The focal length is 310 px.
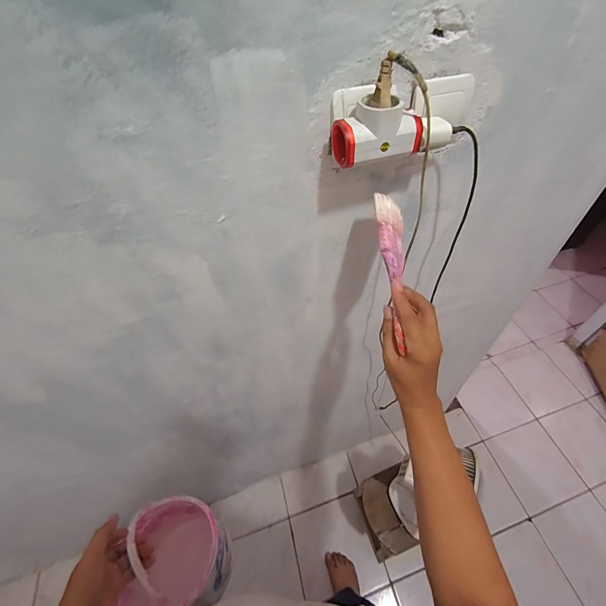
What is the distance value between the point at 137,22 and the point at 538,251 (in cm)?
84.4

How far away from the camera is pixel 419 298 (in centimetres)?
38.9

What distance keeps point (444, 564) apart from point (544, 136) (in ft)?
1.98

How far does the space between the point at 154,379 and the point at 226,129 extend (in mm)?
491

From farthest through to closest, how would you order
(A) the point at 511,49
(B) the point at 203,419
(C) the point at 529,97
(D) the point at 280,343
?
(B) the point at 203,419, (D) the point at 280,343, (C) the point at 529,97, (A) the point at 511,49

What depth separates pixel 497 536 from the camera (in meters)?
1.21

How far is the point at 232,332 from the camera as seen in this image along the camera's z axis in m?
0.58

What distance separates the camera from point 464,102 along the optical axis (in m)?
0.36

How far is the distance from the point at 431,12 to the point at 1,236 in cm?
49.4

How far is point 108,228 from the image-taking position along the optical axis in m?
0.38

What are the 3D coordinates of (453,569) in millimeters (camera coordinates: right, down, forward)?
(167, 290, 338)

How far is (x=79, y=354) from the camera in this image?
516 mm

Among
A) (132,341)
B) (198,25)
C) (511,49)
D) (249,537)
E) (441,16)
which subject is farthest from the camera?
(249,537)

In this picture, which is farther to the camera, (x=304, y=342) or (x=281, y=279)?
(x=304, y=342)

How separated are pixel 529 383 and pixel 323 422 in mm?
1292

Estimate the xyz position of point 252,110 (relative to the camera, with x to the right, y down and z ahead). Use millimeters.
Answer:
(-49, -198, 319)

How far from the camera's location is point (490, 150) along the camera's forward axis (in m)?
0.43

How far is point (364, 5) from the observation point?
276 millimetres

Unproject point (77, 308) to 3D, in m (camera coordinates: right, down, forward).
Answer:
(-0.297, 0.006, 0.445)

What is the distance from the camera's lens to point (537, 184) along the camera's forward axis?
0.53m

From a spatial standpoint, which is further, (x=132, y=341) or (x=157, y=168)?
(x=132, y=341)

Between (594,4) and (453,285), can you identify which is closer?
(594,4)

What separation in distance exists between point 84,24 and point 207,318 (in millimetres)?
371
